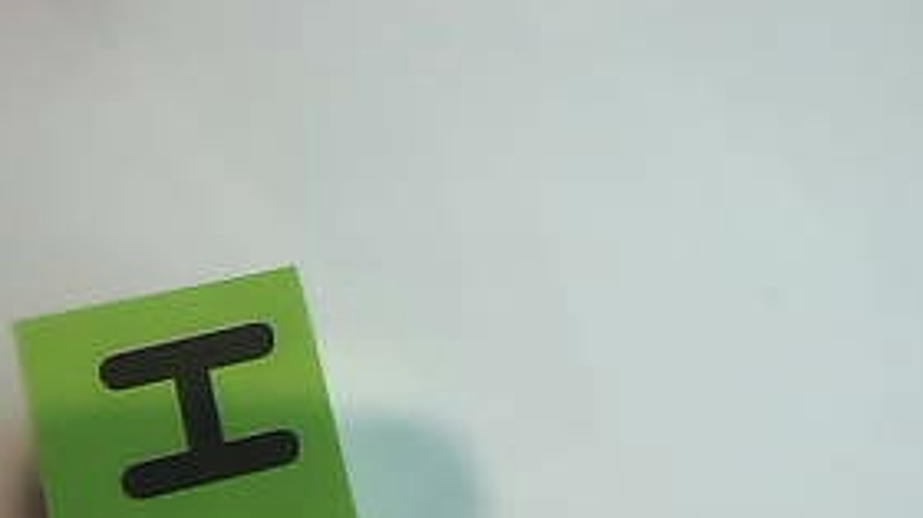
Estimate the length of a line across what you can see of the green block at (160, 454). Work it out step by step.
True span ≈ 5.1 cm
Edges: (41, 478), (335, 419)
Span in pixels = √((335 - 41)² + (478 - 419)²) = 300 px
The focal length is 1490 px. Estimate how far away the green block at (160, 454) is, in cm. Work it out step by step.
Distance = focal length × true span / span in pixels = 1490 × 5.1 / 300 = 25.3 cm
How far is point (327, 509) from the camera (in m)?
0.26
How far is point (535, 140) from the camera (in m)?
0.33
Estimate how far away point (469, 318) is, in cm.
31.7
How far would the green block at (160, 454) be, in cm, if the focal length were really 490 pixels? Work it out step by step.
Distance = focal length × true span / span in pixels = 490 × 5.1 / 300 = 8.3 cm
